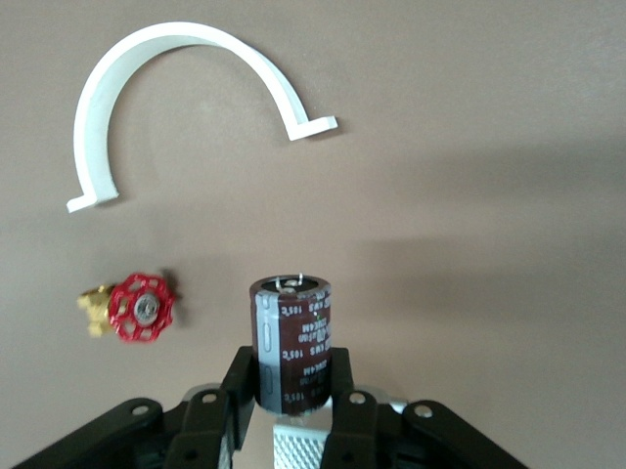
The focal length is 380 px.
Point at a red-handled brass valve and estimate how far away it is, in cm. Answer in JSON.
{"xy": [137, 308], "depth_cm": 26.4}
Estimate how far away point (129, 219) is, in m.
0.289
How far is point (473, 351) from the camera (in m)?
0.266
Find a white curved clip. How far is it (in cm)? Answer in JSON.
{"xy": [167, 37], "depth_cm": 23.1}
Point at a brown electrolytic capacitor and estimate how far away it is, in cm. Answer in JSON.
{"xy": [291, 337], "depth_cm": 12.8}
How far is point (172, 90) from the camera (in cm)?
25.8
